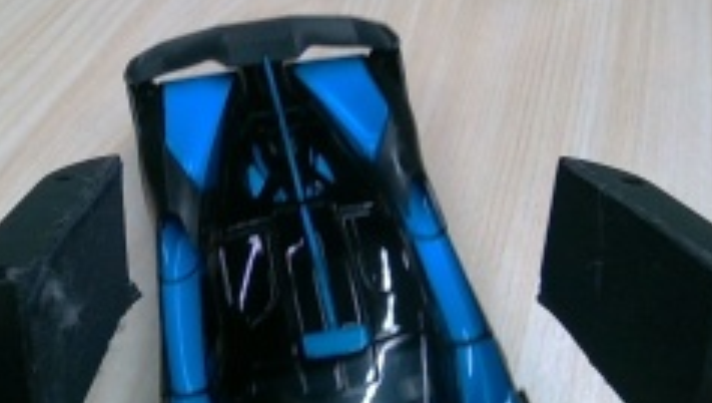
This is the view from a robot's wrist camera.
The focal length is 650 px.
Query: Using depth, how far is point (461, 359) from point (611, 329)?
1. 0.040 meters 2. 0.019 meters 3. 0.009 meters
Result: 1
Query: For point (617, 82) and the car located at (304, 308), whose distance to the camera is larger?
1. the car located at (304, 308) 2. point (617, 82)
Result: 2
Query: Can you tell how far point (461, 359) is from the camera?
1. 0.085 meters 2. 0.126 meters
Result: 2
Query: Range to point (217, 172)?
1. 0.046 meters 2. 0.141 meters 3. 0.081 meters 4. 0.247 meters
Result: 2
Query: How far off is point (443, 34) from whoever took this picture?
1. 0.216 meters 2. 0.394 meters
Result: 1
